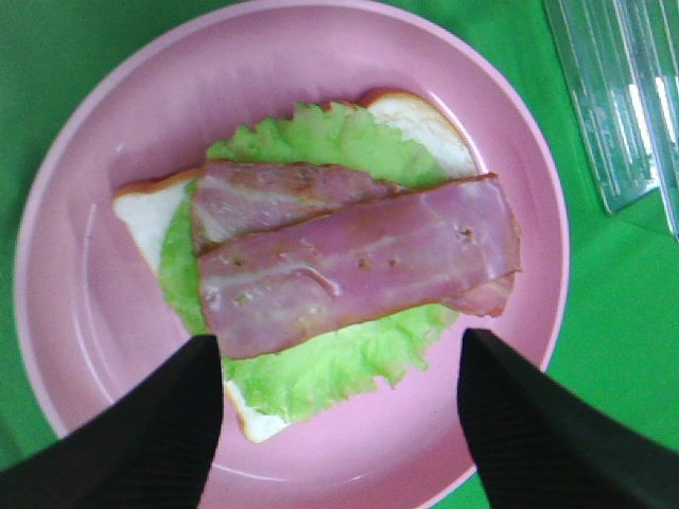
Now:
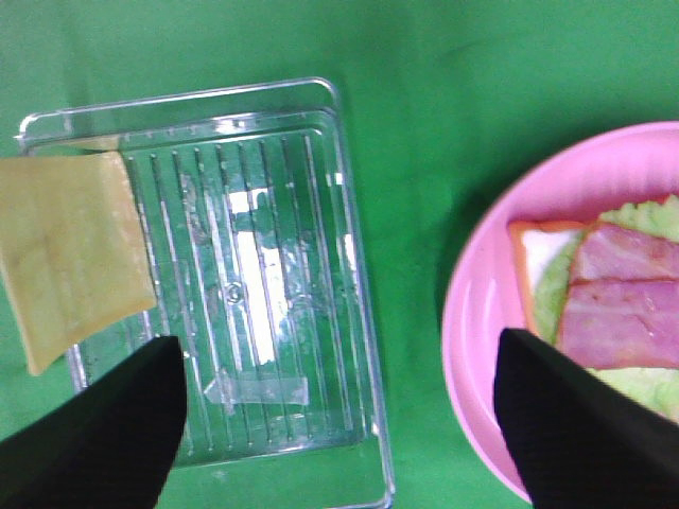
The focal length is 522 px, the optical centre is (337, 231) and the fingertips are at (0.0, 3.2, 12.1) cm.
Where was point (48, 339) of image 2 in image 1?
out of view
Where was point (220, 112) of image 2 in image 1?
out of view
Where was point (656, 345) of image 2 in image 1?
[337, 298]
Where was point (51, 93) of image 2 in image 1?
out of view
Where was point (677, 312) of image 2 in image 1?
[350, 251]
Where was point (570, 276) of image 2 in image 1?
[194, 244]
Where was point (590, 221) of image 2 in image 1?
[203, 162]
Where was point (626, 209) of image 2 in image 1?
[240, 135]
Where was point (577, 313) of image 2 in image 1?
[220, 290]
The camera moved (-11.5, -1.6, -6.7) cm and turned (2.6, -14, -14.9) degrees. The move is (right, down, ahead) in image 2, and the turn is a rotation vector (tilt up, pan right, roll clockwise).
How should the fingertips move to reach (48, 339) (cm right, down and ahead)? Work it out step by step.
Match in image 1: out of view, so can't triangulate
Depth by eye ≈ 21.2 cm
Right of the camera = (x − centre x) × depth ÷ focal length = (48 − 337) × 21.2 ÷ 522 = -11.7 cm
Down from the camera = (y − centre y) × depth ÷ focal length = (339 − 231) × 21.2 ÷ 522 = 4.4 cm
Offset = (right, down, depth) − fingertips = (-11.7, 4.4, 21.2) − (0.0, 3.2, 12.1) = (-11.7, 1.2, 9.1) cm
Between the fingers? no
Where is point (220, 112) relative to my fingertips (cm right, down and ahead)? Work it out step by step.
Match in image 1: out of view, so can't triangulate
Depth by eye ≈ 26.1 cm
Right of the camera = (x − centre x) × depth ÷ focal length = (220 − 337) × 26.1 ÷ 522 = -5.9 cm
Down from the camera = (y − centre y) × depth ÷ focal length = (112 − 231) × 26.1 ÷ 522 = -6.0 cm
Offset = (right, down, depth) − fingertips = (-5.9, -6.0, 26.1) − (0.0, 3.2, 12.1) = (-5.9, -9.2, 14.0) cm
Between the fingers? no
